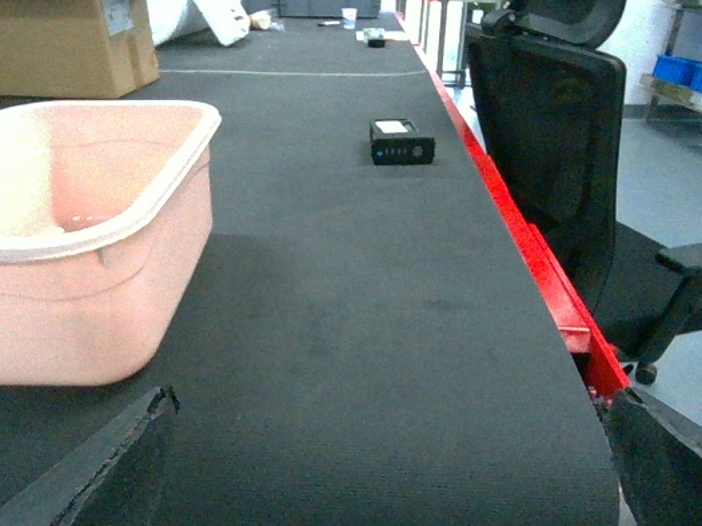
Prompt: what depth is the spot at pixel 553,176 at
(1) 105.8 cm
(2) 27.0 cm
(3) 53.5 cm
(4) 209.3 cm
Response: 1

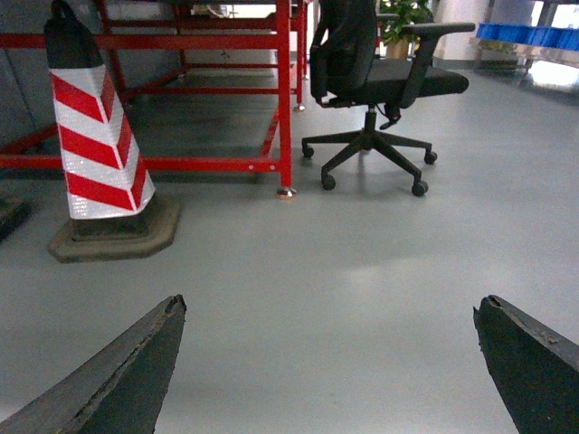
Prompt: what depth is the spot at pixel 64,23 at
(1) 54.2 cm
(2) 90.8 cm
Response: 2

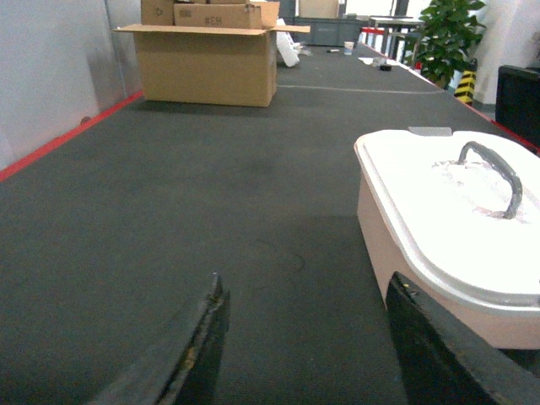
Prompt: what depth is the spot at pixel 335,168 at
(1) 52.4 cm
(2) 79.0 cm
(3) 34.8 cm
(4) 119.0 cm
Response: 2

